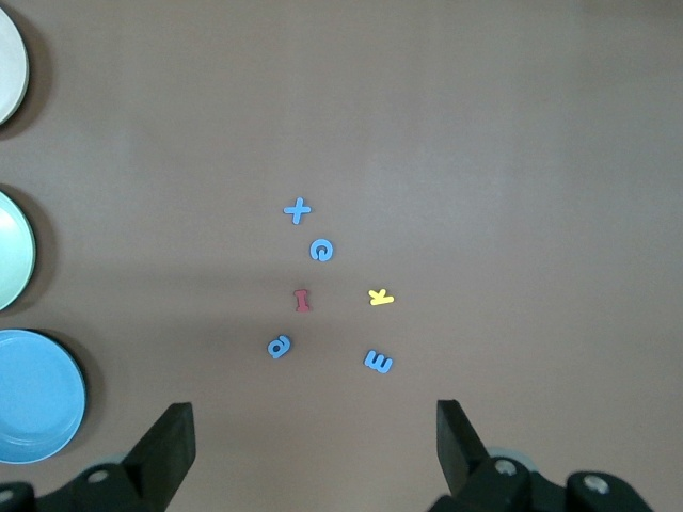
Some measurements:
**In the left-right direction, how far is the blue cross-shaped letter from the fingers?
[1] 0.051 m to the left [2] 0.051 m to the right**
[1] 0.051 m to the left

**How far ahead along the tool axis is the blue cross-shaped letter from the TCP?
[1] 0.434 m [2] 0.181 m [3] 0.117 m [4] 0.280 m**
[1] 0.434 m

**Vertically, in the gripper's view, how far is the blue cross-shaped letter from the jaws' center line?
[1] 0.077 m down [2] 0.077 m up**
[2] 0.077 m up

